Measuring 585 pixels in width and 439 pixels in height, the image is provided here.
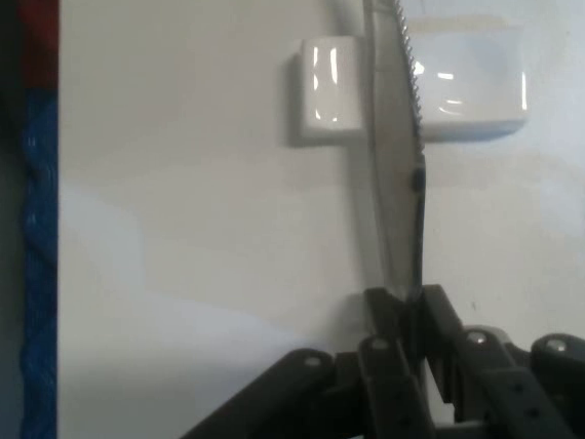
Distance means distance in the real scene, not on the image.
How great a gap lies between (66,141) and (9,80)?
0.289 m

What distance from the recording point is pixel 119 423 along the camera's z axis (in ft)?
0.704

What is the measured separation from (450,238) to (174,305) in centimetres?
9.7

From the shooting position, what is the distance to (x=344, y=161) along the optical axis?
0.700ft

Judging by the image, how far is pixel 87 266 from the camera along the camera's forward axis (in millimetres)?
217

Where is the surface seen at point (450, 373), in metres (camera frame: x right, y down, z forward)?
(0.036, 0.035, 0.141)

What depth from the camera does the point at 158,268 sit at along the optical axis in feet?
0.707

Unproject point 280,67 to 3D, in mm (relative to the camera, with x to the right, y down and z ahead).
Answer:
(-4, -53, 216)

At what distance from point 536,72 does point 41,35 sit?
347 millimetres

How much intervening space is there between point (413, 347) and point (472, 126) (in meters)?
0.075

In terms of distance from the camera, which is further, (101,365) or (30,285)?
(30,285)

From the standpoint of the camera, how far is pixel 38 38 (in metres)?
0.435

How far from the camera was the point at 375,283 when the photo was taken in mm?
210

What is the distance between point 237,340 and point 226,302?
0.53 inches

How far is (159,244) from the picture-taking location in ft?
0.708

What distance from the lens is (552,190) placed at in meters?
0.209

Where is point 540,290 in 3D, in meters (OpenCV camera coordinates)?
(0.083, 0.024, 0.208)

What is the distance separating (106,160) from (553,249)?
0.510 ft

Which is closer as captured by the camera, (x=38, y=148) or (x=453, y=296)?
(x=453, y=296)

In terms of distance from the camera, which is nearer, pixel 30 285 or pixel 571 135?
pixel 571 135

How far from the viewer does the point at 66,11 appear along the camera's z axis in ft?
0.722
